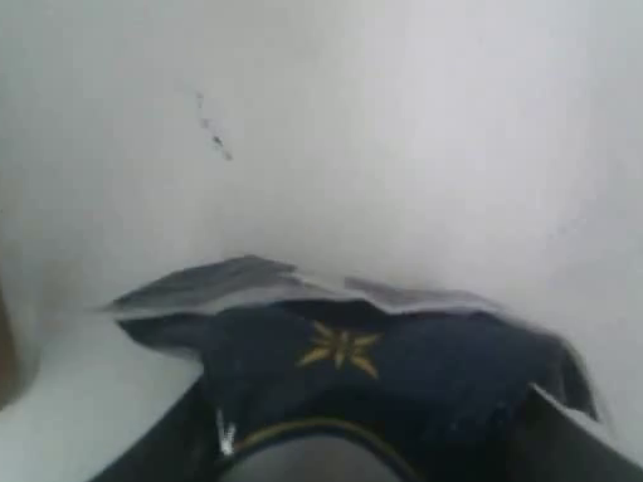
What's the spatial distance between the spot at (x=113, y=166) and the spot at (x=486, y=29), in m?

About 0.09m.

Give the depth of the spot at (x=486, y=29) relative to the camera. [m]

About 0.15m.

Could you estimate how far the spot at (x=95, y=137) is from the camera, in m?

About 0.15m.

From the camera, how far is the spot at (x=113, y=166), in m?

About 0.15m.

